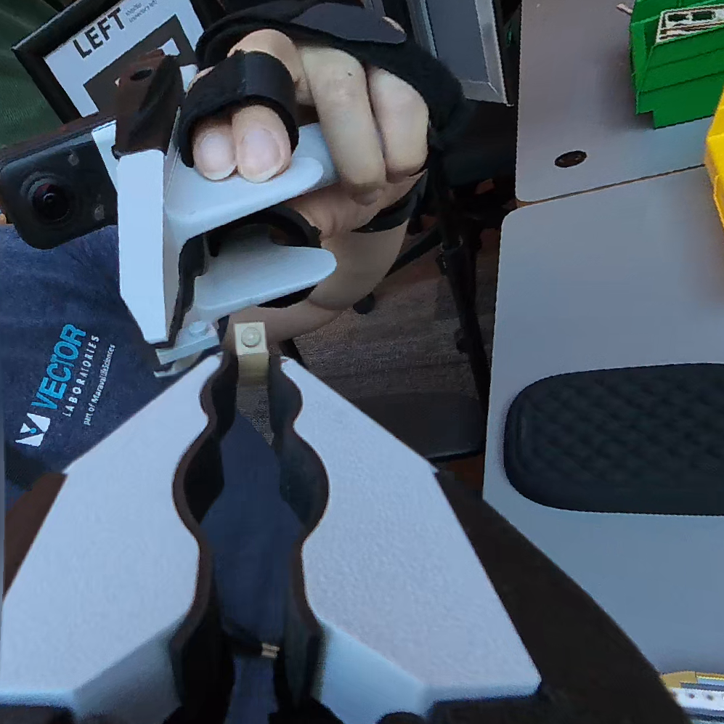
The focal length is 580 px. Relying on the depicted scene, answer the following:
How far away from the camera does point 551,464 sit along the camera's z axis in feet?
1.552

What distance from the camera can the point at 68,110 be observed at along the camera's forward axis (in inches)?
27.03

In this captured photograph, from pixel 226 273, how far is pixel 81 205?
111mm

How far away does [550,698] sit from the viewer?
2.56 inches

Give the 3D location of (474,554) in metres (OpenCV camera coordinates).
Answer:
(0.014, 0.027, 0.082)

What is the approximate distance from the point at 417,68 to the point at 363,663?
19.8 cm

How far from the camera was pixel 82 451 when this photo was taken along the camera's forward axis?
31.6 cm

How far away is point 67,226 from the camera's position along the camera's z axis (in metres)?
0.255

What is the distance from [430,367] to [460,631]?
1562 mm

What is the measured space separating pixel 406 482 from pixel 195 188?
0.119 metres

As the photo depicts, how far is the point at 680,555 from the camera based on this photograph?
1.378 feet

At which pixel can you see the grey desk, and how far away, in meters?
(635, 603), 0.405 meters

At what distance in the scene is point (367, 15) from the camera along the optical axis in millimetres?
217

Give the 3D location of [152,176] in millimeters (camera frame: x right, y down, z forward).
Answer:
(-60, -51, 160)

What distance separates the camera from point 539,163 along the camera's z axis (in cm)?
82.2

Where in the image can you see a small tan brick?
[250,350]
